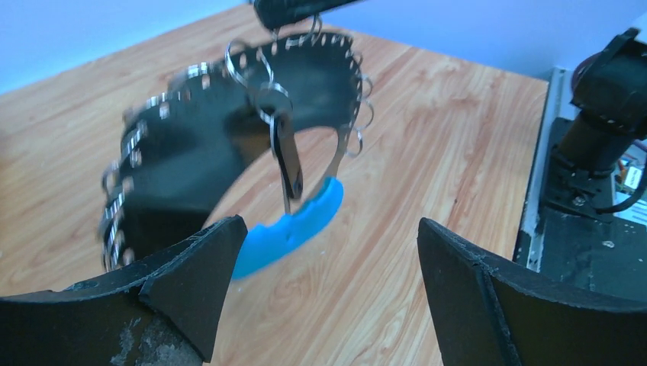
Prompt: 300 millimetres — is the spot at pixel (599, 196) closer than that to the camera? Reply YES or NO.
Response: NO

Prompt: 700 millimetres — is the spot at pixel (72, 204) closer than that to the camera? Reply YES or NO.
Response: YES

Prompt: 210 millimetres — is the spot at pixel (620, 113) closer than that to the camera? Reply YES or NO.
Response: NO

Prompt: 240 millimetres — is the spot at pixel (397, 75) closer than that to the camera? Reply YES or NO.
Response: NO

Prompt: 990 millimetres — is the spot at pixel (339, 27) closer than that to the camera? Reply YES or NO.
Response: YES

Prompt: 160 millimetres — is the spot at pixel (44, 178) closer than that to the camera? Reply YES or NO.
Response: NO

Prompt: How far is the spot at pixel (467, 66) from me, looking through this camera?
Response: About 618 millimetres.

